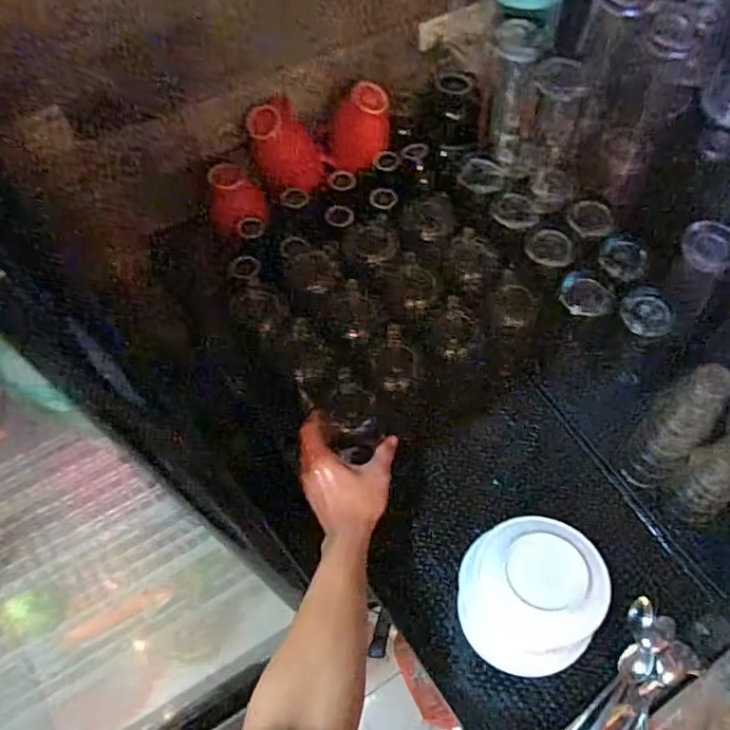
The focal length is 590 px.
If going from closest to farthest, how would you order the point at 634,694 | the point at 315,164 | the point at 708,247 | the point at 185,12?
the point at 634,694 < the point at 708,247 < the point at 185,12 < the point at 315,164

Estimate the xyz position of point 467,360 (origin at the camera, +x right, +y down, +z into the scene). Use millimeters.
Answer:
(127, 3, 693)

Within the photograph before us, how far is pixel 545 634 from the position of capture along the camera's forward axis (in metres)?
0.535

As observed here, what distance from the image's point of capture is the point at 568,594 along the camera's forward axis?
21.35 inches

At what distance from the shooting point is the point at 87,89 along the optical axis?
79.7 cm

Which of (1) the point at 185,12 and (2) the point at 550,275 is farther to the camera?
(1) the point at 185,12

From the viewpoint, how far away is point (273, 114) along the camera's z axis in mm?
921

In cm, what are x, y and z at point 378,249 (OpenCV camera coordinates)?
(2.8, -12.3, 75.2)

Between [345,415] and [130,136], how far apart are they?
0.448 meters

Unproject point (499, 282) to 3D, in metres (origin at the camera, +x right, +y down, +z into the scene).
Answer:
(0.167, -0.088, 0.714)

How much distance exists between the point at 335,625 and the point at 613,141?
61.6 centimetres

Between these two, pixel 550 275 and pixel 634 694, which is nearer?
pixel 634 694

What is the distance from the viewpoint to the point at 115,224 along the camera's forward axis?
85.9 cm

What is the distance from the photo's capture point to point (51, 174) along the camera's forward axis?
0.795 meters

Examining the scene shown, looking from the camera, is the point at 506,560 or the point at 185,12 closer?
the point at 506,560

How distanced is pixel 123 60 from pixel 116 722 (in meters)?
0.996

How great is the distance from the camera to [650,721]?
19.47 inches

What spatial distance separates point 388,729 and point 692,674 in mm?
958

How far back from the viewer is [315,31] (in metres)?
0.894

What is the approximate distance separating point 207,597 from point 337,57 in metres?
0.774

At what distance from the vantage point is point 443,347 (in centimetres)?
69.2

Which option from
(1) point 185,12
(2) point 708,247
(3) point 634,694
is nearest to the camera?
(3) point 634,694

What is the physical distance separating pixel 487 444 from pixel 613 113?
0.395 metres
